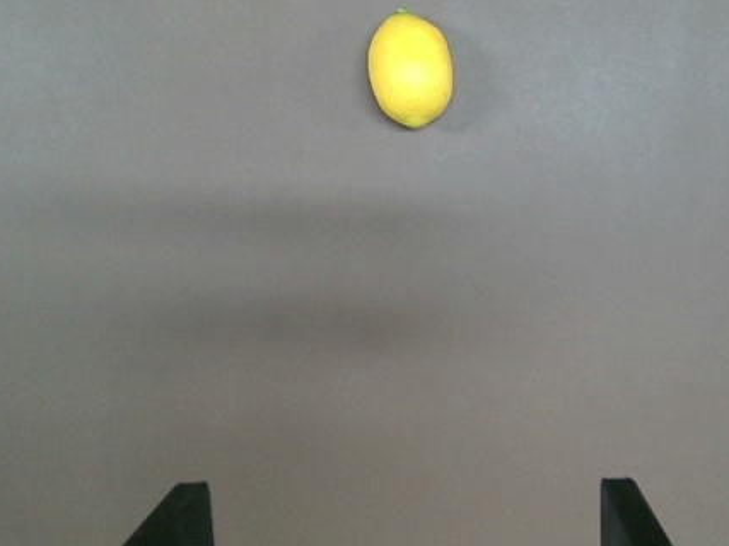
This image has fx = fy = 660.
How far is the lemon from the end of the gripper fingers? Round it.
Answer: 38 cm
